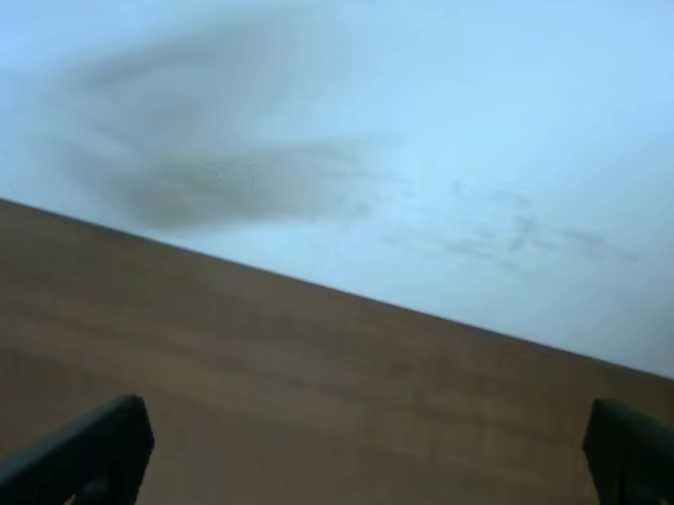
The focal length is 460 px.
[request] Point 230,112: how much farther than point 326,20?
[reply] The distance from the camera to point 230,112 exceeds that to point 326,20 by 3.1 inches.
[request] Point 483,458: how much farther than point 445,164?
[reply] The distance from the camera to point 483,458 exceeds that to point 445,164 by 4.2 inches.
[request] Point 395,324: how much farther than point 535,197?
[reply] The distance from the camera to point 395,324 exceeds that to point 535,197 by 6.7 inches.
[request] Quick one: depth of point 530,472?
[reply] Relative to the camera, point 530,472 sits at a depth of 16.7 inches.
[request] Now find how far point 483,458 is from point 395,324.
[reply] The direct distance between point 395,324 and point 483,458 works out to 6.1 inches.
